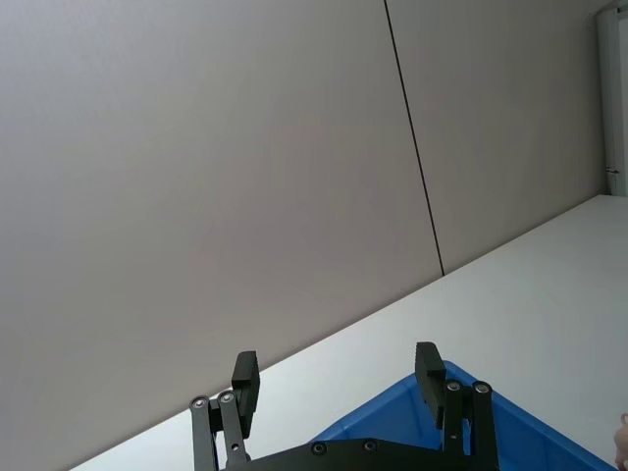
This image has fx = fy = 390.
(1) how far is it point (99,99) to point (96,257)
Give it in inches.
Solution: About 7.6 in apart.
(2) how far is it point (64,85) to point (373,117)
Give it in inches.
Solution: About 16.0 in apart.
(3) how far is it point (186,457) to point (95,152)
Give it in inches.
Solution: About 15.2 in apart.
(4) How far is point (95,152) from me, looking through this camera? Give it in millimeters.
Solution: Roughly 462 mm.
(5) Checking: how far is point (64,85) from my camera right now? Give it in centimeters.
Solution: It's roughly 43.9 cm from the lens.
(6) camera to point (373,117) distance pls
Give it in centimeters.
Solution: It's 59.2 cm away.
